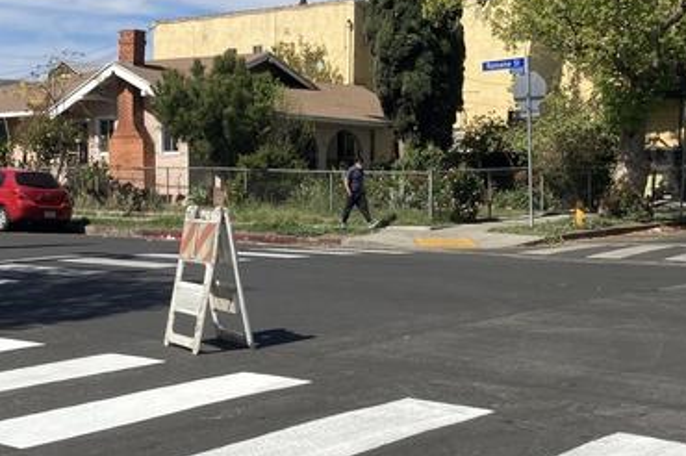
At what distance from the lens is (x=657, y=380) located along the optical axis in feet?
27.4

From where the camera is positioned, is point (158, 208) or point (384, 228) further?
point (158, 208)

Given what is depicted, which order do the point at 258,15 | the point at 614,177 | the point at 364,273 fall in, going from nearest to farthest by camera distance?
1. the point at 364,273
2. the point at 614,177
3. the point at 258,15

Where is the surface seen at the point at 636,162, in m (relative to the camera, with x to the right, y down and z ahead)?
(7.86, -1.77, 30.23)

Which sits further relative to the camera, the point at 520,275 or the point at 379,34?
the point at 379,34

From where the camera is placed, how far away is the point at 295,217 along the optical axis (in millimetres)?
28014

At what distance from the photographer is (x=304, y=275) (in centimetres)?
1605

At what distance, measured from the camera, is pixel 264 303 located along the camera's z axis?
42.5 feet

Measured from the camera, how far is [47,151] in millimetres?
37250

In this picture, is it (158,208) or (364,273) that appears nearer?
(364,273)

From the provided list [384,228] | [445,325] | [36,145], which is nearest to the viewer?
[445,325]

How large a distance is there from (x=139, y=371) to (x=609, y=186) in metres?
23.6

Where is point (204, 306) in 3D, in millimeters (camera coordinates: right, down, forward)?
(-1179, 678, 9833)

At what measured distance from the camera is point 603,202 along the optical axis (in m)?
28.9

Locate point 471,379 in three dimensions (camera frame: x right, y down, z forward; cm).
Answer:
(97, 113, 848)

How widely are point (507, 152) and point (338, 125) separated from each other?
6.31 m

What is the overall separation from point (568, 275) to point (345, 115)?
2167 cm

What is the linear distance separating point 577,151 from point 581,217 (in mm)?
4626

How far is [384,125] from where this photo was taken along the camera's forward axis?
3865 centimetres

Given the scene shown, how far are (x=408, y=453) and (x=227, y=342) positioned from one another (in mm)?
4102

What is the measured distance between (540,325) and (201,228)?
348cm

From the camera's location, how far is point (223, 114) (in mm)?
30884

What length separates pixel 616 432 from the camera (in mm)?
6798
